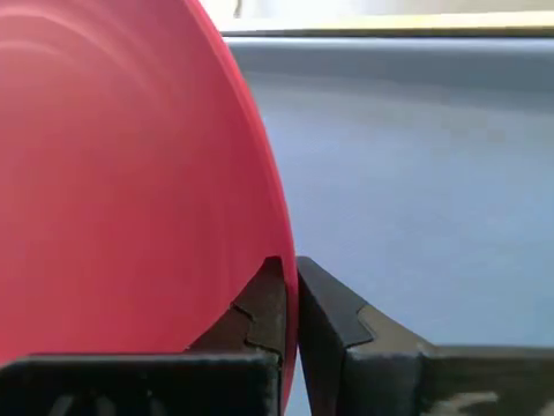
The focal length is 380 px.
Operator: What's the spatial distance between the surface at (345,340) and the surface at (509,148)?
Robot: A string stretched from the surface at (345,340) to the surface at (509,148) would measure 22.0 cm.
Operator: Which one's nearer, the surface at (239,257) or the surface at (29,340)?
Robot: Looking at the surface at (239,257) and the surface at (29,340), the camera sits closer to the surface at (239,257).
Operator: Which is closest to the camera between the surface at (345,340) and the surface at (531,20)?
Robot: In the comparison between the surface at (345,340) and the surface at (531,20), the closer to the camera is the surface at (345,340).
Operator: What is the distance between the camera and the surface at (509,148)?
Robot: From where the picture was taken, the surface at (509,148) is about 23.3 cm away.
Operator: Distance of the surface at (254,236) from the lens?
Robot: The camera depth at the surface at (254,236) is 11.1 cm.
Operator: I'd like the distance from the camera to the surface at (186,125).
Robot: The surface at (186,125) sits 11.4 cm from the camera.
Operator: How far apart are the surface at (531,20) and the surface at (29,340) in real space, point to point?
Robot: Measured in 3D, the distance from the surface at (531,20) to the surface at (29,340) is 32.2 cm.
